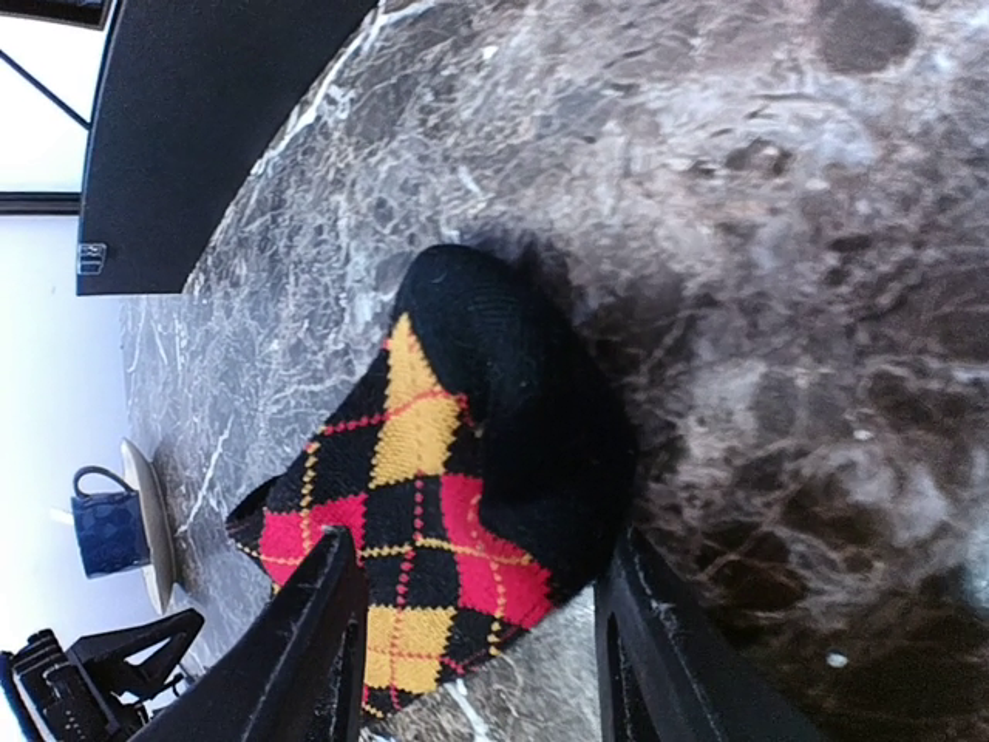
Would the small silver latch at column 90, row 258 need a longer hook than the argyle sock at column 475, row 462 to pull it in to the camera? -> yes
Suppose the small silver latch at column 90, row 258 stays put and the argyle sock at column 475, row 462 gets nudged toward it. Seen from the camera, does the argyle sock at column 475, row 462 slide left or right? -> left
Suppose the picture is spun 180°: on which side of the small silver latch at column 90, row 258 does the argyle sock at column 475, row 462 land, right or left? -> left
Of the statements the argyle sock at column 475, row 462 is nearer or the small silver latch at column 90, row 258 is nearer, regarding closeness to the lens, which one is an error? -> the small silver latch is nearer
